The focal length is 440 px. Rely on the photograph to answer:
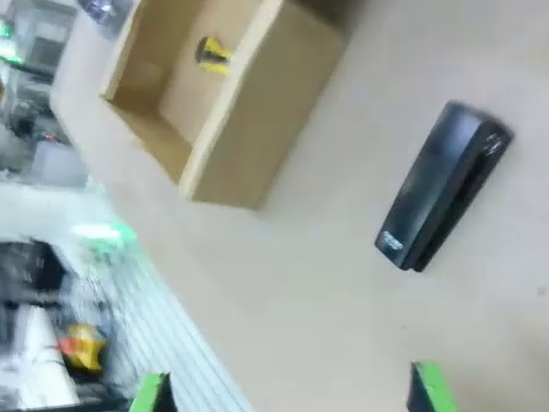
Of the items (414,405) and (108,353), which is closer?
(414,405)

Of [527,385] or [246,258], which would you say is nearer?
[527,385]

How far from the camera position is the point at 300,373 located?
1.219ft

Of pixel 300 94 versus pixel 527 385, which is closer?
pixel 527 385

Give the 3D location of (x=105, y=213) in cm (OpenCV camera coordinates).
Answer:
(-35.0, 1.1, 87.5)

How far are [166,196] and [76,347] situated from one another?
0.572 metres

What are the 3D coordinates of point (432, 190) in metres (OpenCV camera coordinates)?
(0.097, -0.011, 0.261)

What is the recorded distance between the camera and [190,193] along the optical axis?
364 mm

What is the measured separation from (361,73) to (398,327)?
207 mm

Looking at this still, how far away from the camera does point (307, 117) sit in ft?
1.289

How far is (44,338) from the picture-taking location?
3.146 feet

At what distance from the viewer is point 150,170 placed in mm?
570

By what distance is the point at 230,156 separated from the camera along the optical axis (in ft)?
1.202

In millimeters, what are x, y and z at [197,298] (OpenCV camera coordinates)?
(-86, 101, 480)

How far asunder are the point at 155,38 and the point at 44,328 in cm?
81.4

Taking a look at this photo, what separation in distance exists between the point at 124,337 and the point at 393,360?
2.277 feet

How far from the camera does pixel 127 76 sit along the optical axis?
1.663 ft

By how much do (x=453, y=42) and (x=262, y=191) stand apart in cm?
21.6

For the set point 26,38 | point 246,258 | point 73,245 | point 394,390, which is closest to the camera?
point 394,390

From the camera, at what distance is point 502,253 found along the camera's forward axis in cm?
26.6

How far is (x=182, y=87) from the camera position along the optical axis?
52.8 cm

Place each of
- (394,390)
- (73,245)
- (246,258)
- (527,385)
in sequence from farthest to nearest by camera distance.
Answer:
(73,245)
(246,258)
(394,390)
(527,385)

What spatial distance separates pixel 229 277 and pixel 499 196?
27.5 cm
